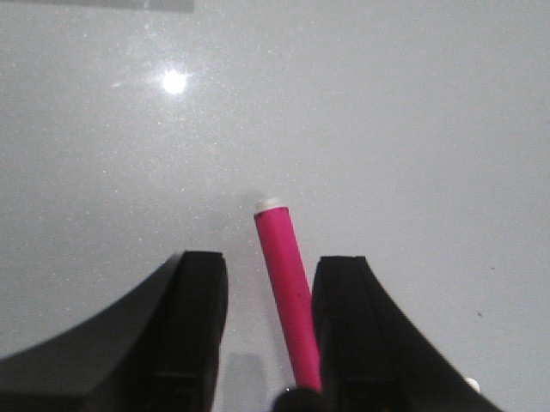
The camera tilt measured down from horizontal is 79°.
